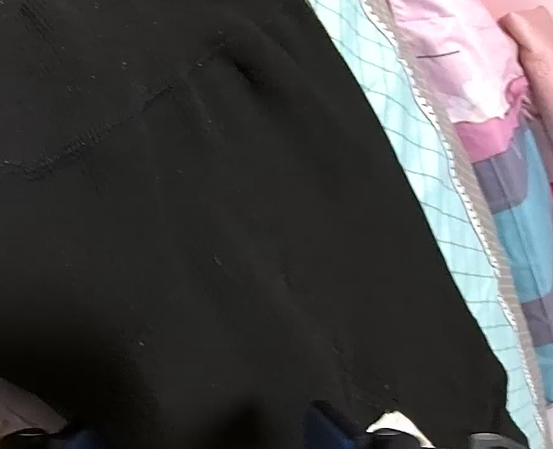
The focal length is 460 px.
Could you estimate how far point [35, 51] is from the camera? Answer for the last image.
0.143 metres
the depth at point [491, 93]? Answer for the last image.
0.814 metres
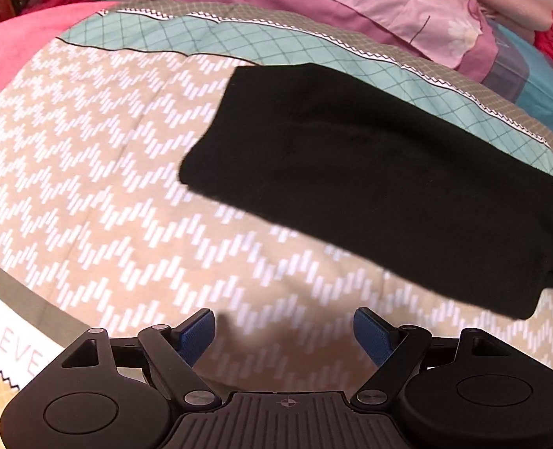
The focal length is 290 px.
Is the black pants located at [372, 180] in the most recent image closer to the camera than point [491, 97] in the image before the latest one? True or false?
true
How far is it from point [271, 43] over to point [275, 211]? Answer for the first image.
0.094 metres
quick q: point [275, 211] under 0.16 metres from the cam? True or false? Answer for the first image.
false
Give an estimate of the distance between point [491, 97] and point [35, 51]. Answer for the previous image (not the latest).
0.858 metres
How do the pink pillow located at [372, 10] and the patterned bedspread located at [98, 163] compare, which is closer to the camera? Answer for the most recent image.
the patterned bedspread
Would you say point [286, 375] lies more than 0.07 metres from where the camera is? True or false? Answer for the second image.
true
